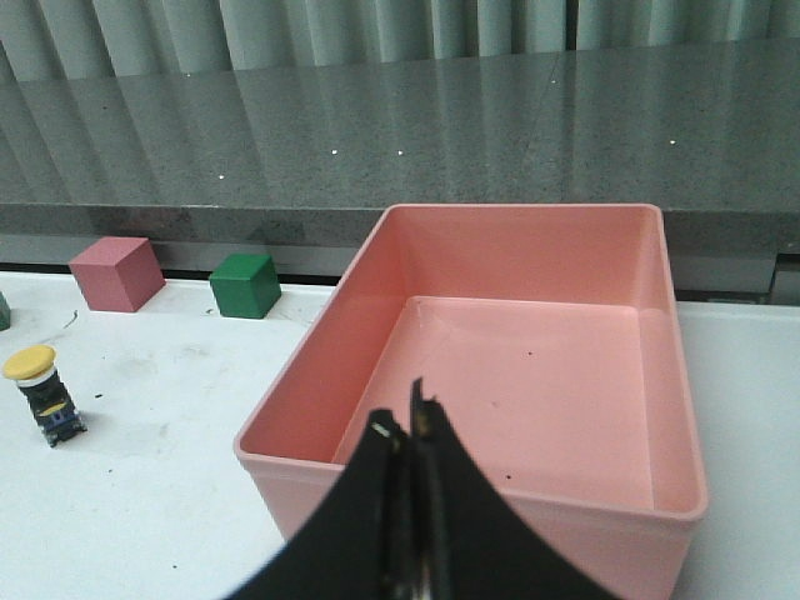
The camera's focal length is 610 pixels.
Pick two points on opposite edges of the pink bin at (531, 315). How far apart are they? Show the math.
Real size ≈ 24.1 cm
Edge pixels: (261, 401), (690, 401)
Apparent size = 690 - 261 = 429 px
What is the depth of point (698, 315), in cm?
55.1
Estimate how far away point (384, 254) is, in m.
0.56
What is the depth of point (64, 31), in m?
1.34
